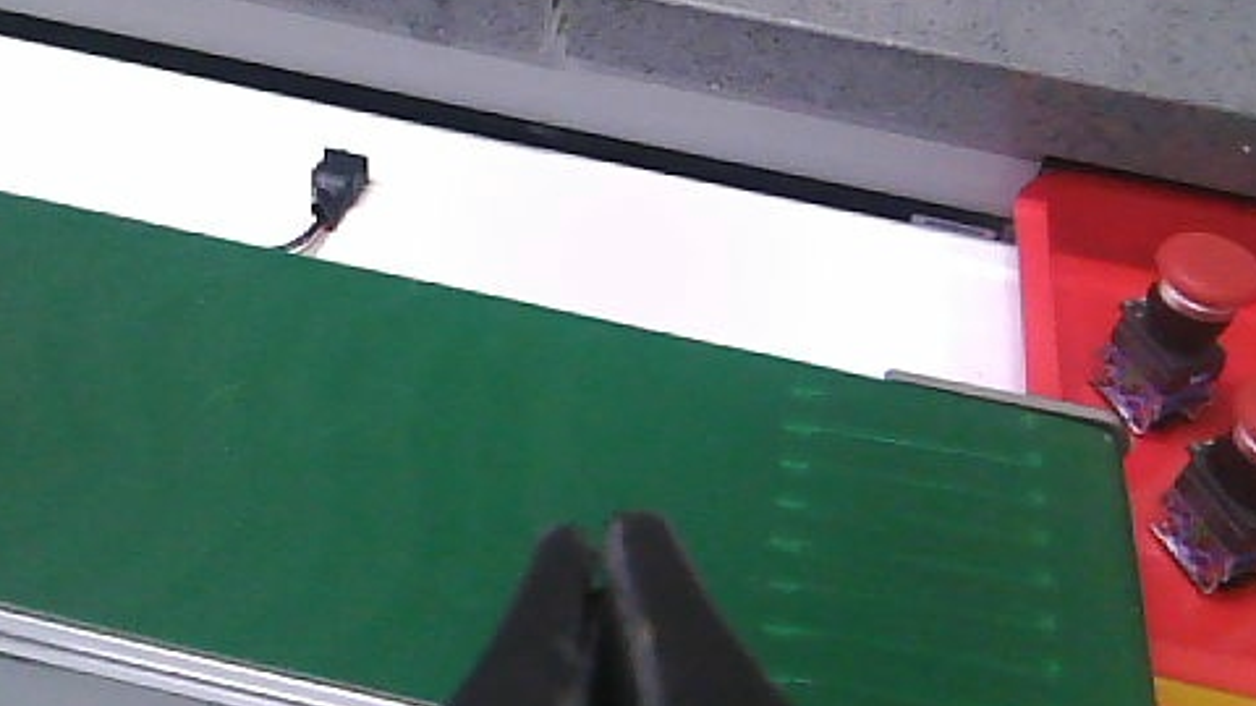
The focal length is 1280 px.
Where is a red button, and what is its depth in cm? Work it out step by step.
Location: (1204, 268)
Endpoints: (1175, 235), (1243, 304)
Span in pixels = √((1243 − 1175)² + (304 − 235)²) = 97 px
Real span ≈ 3.4 cm
Distance from the camera = focal length × real span ÷ span in pixels = 1280 × 3.4 ÷ 97 = 44.9 cm
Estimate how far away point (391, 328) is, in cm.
41.2
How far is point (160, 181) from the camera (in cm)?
56.1
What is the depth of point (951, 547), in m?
0.369
